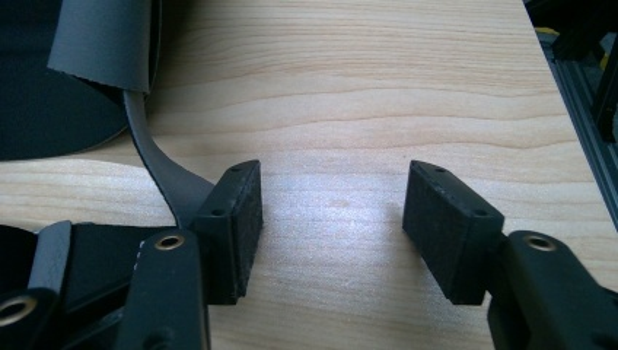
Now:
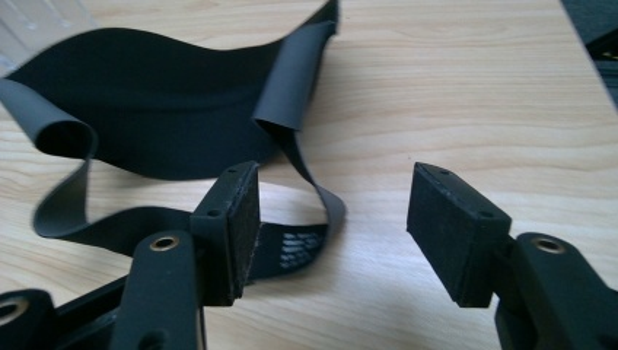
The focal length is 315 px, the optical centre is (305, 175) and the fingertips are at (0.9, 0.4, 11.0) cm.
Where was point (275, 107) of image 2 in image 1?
[79, 50]
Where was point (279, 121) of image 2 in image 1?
[85, 75]
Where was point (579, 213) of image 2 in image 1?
[514, 202]
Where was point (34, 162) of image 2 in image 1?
out of view
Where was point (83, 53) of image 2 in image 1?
out of view
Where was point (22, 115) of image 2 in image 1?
out of view
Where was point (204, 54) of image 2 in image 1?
out of view
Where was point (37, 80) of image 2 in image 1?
out of view
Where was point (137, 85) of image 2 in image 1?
out of view
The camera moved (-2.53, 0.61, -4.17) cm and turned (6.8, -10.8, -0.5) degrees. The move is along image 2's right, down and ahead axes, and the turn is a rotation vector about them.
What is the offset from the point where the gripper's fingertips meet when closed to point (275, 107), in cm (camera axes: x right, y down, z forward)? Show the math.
Same point in image 1: (79, 50)
Lens distortion: small
Without the rotation = (79, 50) rotated by (-6.8, 10.8, 0.5) degrees = (166, 100)
Disparity in x = 166 - 275 = -109 px
Pixels from centre = 166 - 305 = -139 px
Depth = (focal length * move right - pixels from centre * move ahead) / disparity = (315 * (-2.53) - (-139) * (-4.17)) / (-109) = (-796.95 - 579.63) / (-109) = -1376.58 / (-109) = 12.6 cm
Right of the camera = (x - centre x) * depth / focal length = (275 - 305) * 12.6 / 315 = -1.2 cm
Down from the camera = (y - centre y) * depth / focal length = (107 - 175) * 12.6 / 315 = -2.7 cm
From the fingertips = (right, down, depth) - fingertips = (-1.2, -2.7, 12.6) - (0.9, 0.4, 11.0) = (-2.1, -3.1, 1.6) cm
Would closing now pinch that exact spot? no
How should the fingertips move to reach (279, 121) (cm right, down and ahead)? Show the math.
Same point in image 1: (85, 75)
Lens distortion: small
Without the rotation = (85, 75) rotated by (-6.8, 10.8, 0.5) degrees = (169, 121)
Disparity in x = 169 - 279 = -110 px
Pixels from centre = 169 - 305 = -136 px
Depth = (focal length * move right - pixels from centre * move ahead) / disparity = (315 * (-2.53) - (-136) * (-4.17)) / (-110) = (-796.95 - 567.12) / (-110) = -1364.07 / (-110) = 12.4 cm
Right of the camera = (x - centre x) * depth / focal length = (279 - 305) * 12.4 / 315 = -1.0 cm
Down from the camera = (y - centre y) * depth / focal length = (121 - 175) * 12.4 / 315 = -2.1 cm
From the fingertips = (right, down, depth) - fingertips = (-1.0, -2.1, 12.4) - (0.9, 0.4, 11.0) = (-1.9, -2.5, 1.4) cm
Would closing now pinch that exact spot? no
